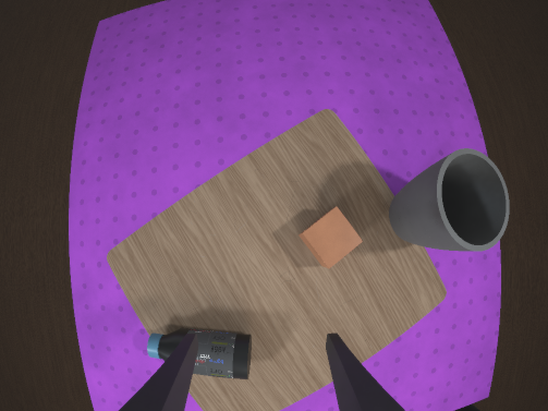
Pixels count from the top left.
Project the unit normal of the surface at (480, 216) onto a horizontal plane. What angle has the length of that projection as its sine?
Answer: 88 deg
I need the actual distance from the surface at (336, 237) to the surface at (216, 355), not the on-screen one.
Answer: 0.17 m
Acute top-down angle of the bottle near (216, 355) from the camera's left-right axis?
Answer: 2 deg
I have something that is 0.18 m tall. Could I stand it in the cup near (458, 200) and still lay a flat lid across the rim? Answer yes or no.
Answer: no
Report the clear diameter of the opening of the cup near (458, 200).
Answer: 0.08 m
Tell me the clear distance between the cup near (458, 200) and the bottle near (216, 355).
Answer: 0.20 m
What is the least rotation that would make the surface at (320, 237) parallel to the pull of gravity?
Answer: 90 deg
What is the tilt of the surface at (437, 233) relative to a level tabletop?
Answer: 89 deg
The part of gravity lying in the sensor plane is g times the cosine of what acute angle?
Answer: 81 deg
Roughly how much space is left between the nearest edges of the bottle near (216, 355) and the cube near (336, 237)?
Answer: 0.11 m
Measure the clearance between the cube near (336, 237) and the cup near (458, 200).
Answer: 0.05 m
